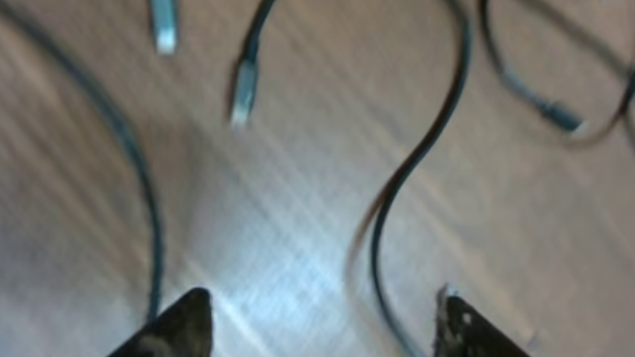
distance camera pixel (112, 201)
(in m) 0.209
Work out how far pixel (206, 130) is from the camera's viewpoint. (in m) 0.221
What's the depth to pixel (392, 20)? (in m) 0.253
Roughly how far is pixel (216, 172) from pixel (579, 197) in the actual scene? (in m) 0.230
Would pixel (41, 281) be more than 0.09m from the camera in this shot? Answer yes or no. yes
Camera-wise, pixel (579, 197) or pixel (216, 172), which is closer? pixel (216, 172)
At what distance from the camera does pixel (359, 87) appear? (in m) 0.247
